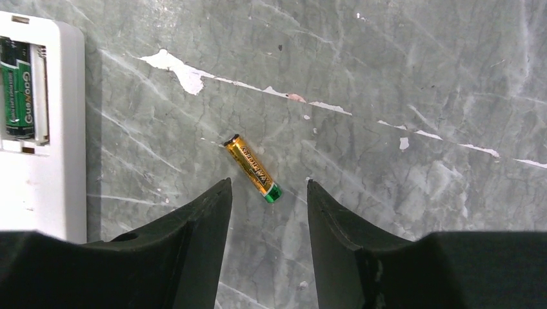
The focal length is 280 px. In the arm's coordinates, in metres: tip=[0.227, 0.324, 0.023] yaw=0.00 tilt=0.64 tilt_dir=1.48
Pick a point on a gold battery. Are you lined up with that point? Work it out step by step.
Gold battery: pixel (253, 169)
Spot straight below the gripper: (267, 184)
Error right in the picture: about -0.008 m
Error up in the picture: about 0.009 m
Picture right, in the arm's axes = (cos(yaw), sin(yaw)) = (cos(0.00), sin(0.00)) = (1.000, 0.000)
Picture up, in the arm's axes = (-sin(yaw), cos(yaw)) = (0.000, 1.000)
Move = error right * picture right + error up * picture up = -0.008 * (1.000, 0.000) + 0.009 * (0.000, 1.000) = (-0.008, 0.009) m
Goal = tip + move = (0.227, 0.324) + (-0.008, 0.009) = (0.219, 0.333) m
Distance to move = sqrt((-0.008)^2 + 0.009^2) = 0.012 m
Lined up (within 0.02 m)? 0.012 < 0.02, so yes
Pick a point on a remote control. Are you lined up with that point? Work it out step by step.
Remote control: pixel (64, 129)
Spot straight below the gripper: (267, 184)
Error right in the picture: about -0.095 m
Error up in the picture: about 0.033 m
Picture right, in the arm's axes = (cos(yaw), sin(yaw)) = (cos(0.00), sin(0.00)) = (1.000, 0.000)
Picture up, in the arm's axes = (-sin(yaw), cos(yaw)) = (0.000, 1.000)
Move = error right * picture right + error up * picture up = -0.095 * (1.000, 0.000) + 0.033 * (0.000, 1.000) = (-0.095, 0.033) m
Goal = tip + move = (0.227, 0.324) + (-0.095, 0.033) = (0.132, 0.357) m
Distance to move = sqrt((-0.095)^2 + 0.033^2) = 0.101 m
Lined up (within 0.02 m)? 0.101 >= 0.02, so no
